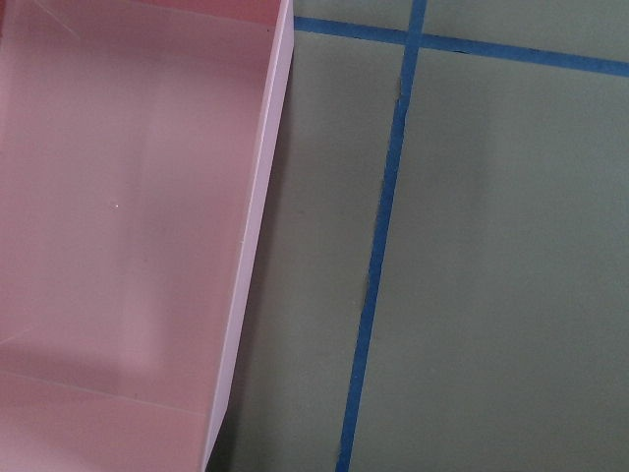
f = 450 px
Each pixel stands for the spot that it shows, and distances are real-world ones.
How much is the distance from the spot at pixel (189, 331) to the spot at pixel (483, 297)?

Close to 23 centimetres.

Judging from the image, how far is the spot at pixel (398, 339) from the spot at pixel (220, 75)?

Roughly 24 centimetres.

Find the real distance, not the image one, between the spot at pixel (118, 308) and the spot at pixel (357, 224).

20 centimetres or so.

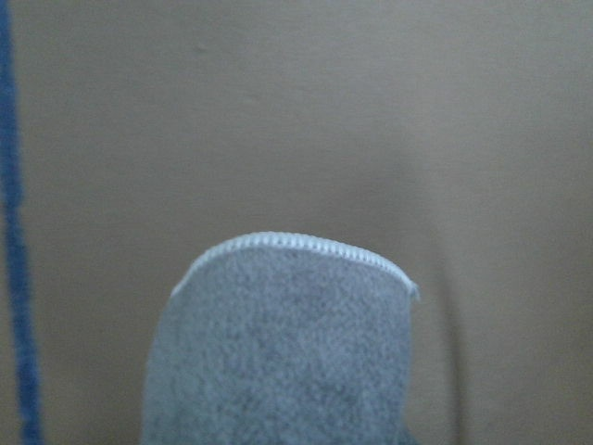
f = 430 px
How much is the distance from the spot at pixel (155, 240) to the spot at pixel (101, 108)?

Close to 6 centimetres.

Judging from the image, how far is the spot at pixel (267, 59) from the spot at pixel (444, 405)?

Roughly 16 centimetres.

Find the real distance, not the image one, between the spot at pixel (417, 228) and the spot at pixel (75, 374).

15 centimetres or so.

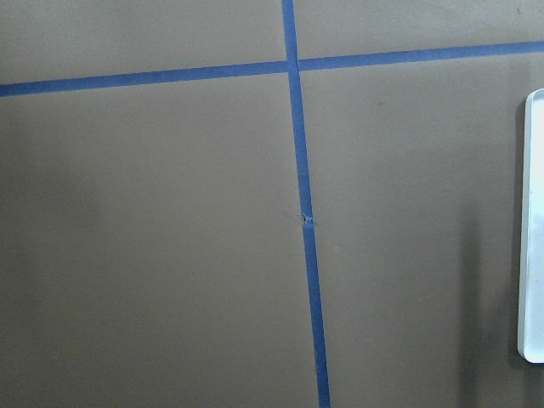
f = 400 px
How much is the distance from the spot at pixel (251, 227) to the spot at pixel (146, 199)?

Close to 9 centimetres.

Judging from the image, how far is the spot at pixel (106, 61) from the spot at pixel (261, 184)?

Roughly 17 centimetres.

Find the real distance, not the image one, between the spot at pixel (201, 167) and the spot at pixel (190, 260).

8 centimetres or so.

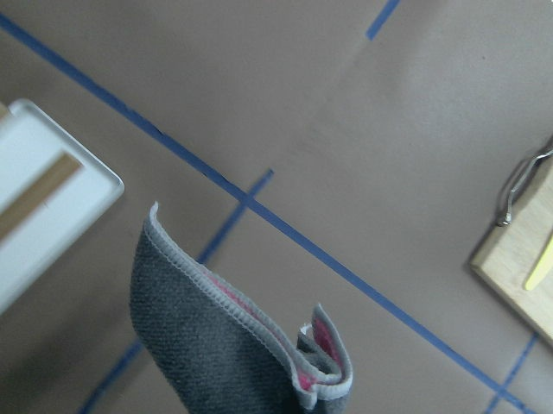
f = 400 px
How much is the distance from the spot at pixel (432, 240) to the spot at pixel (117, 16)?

Close to 38 centimetres.

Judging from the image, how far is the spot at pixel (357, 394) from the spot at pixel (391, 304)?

Roughly 10 centimetres.

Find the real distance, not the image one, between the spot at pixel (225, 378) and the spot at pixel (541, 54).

51 centimetres or so.

